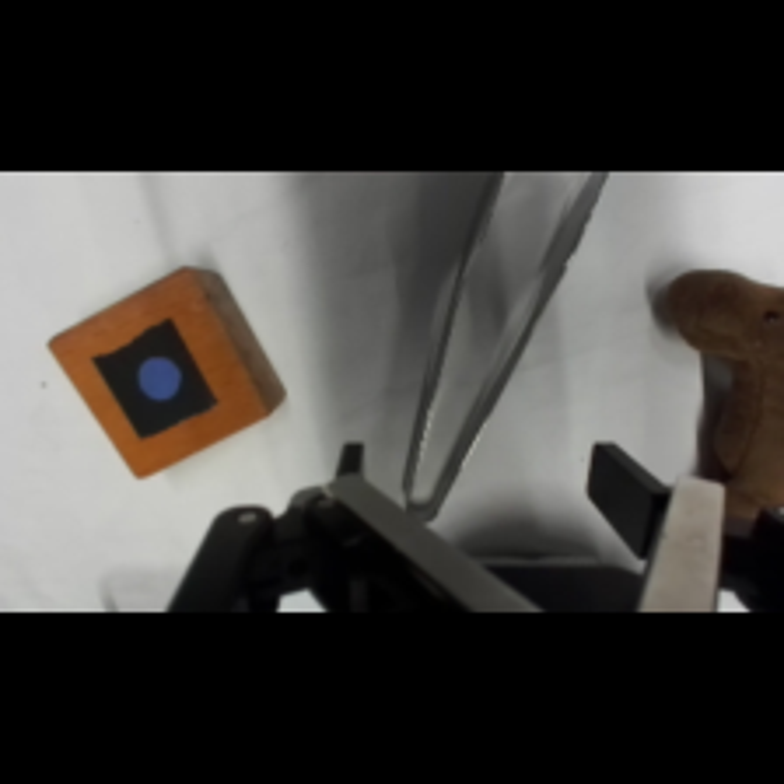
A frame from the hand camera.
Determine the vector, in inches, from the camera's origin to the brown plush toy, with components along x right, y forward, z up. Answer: 7.1, 8.8, 1.6
